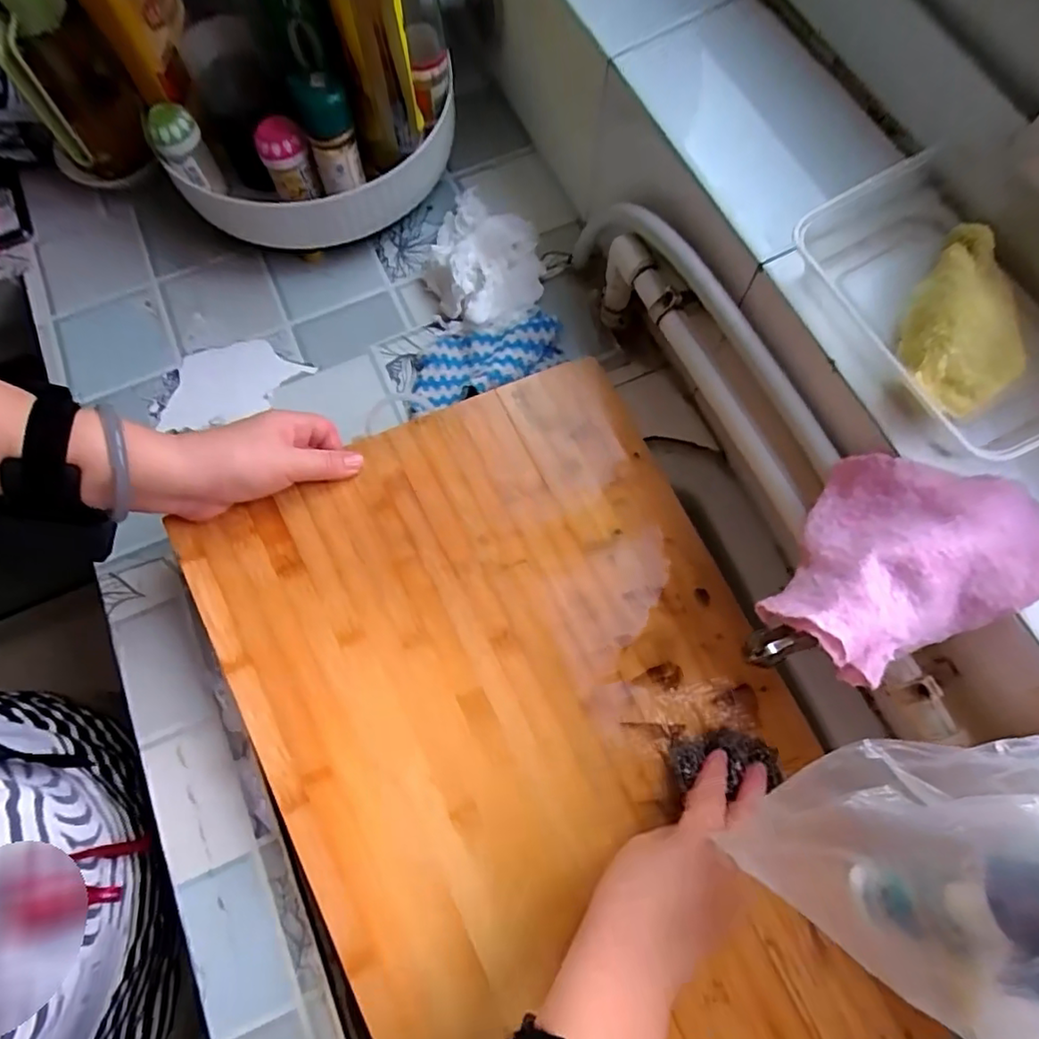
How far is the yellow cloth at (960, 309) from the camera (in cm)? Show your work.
Endpoints: (960, 222), (960, 419)
Physical size ≈ 10.6 cm
Size in the image = 419 − 222 = 197 px
Focal length ≈ 590 px
Distance = focal length × physical size ÷ size in the image = 590 × 10.6 ÷ 197 = 31.7 cm
